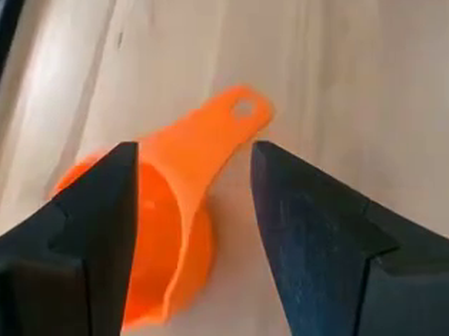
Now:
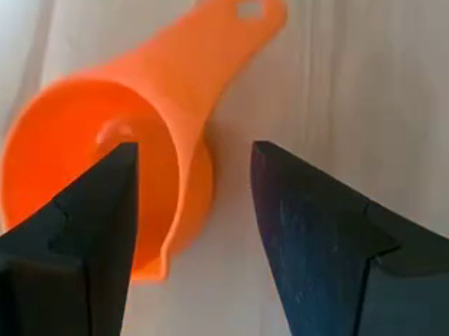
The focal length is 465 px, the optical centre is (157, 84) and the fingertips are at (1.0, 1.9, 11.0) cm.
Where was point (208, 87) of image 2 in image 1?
[209, 164]
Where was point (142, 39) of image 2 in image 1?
[162, 128]
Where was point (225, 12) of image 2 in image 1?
[225, 108]
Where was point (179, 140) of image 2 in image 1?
[183, 204]
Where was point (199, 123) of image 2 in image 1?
[201, 191]
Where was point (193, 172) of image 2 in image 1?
[194, 229]
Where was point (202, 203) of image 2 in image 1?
[203, 268]
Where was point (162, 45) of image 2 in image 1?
[175, 133]
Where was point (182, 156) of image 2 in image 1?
[184, 216]
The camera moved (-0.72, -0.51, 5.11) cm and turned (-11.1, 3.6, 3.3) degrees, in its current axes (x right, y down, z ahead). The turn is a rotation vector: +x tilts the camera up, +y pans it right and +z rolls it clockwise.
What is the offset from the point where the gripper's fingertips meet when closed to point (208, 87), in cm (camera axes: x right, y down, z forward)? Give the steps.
Same point in image 1: (209, 164)
Lens distortion: small
Without the rotation = (209, 164) rotated by (11.1, -3.6, -3.3) degrees = (181, 71)
Parallax in x = 181 - 208 = -27 px
Pixels from centre = 181 - 157 = 24 px
Depth = (focal length × move right - pixels from centre × move ahead) / parallax = (465 × (-0.72) - 24 × 5.11) / (-27) = (-334.8 - 122.64) / (-27) = -457.44 / (-27) = 16.9 cm
Right of the camera = (x - centre x) × depth / focal length = (208 - 157) × 16.9 / 465 = 1.9 cm
Down from the camera = (y - centre y) × depth / focal length = (87 - 84) × 16.9 / 465 = 0.1 cm
From the fingertips = (right, down, depth) - fingertips = (1.9, 0.1, 16.9) - (1.0, 1.9, 11.0) = (0.9, -1.8, 5.9) cm
Between the fingers? no
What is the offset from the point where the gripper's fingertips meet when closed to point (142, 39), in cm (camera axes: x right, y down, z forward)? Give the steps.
Same point in image 1: (162, 128)
Lens distortion: small
Without the rotation = (162, 128) rotated by (11.1, -3.6, -3.3) degrees = (133, 38)
Parallax in x = 133 - 142 = -9 px, too small to triangulate
Estimated depth ≈ 24.0 cm
Right of the camera = (x - centre x) × depth / focal length = (142 - 157) × 24.0 / 465 = -0.8 cm
Down from the camera = (y - centre y) × depth / focal length = (39 - 84) × 24.0 / 465 = -2.3 cm
From the fingertips = (right, down, depth) - fingertips = (-0.8, -2.3, 24.0) - (1.0, 1.9, 11.0) = (-1.8, -4.2, 13.0) cm
Between the fingers? no
